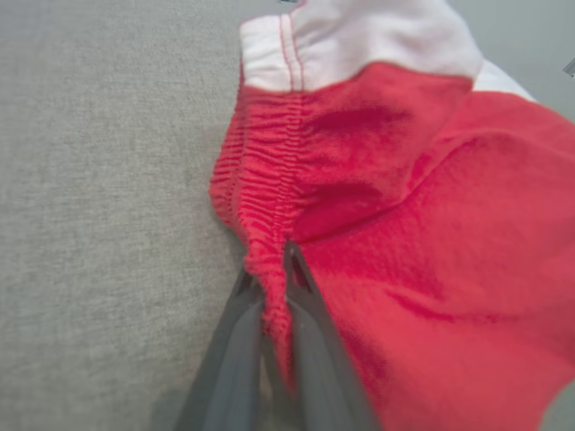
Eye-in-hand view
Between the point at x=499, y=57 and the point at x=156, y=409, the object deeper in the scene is the point at x=499, y=57.
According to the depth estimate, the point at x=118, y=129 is 12.6cm from the camera.
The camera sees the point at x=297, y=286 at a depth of 8.4cm.
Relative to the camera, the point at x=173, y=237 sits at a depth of 10.6cm.
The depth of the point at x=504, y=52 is 40.8cm.
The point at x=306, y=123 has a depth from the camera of 9.6cm.
